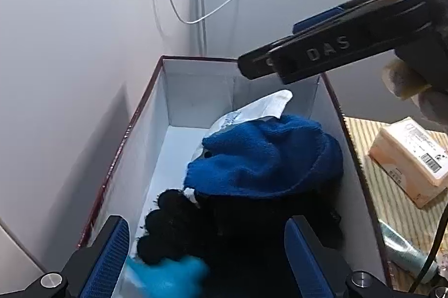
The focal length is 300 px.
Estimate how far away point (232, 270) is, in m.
0.230
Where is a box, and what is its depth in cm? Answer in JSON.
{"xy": [189, 92], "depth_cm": 35.8}
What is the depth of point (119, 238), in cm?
10.6
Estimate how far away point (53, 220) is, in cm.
20.4
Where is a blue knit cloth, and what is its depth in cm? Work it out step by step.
Pixel: (284, 156)
Opposite edges: (186, 172), (339, 145)
Span in pixels = sqrt((339 - 186)**2 + (172 - 145)**2) = 155 px
True span ~ 13.2 cm
Depth = focal length * true span / span in pixels = 300 * 13.2 / 155 = 25.5 cm
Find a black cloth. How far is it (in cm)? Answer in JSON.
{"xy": [252, 297], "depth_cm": 21.2}
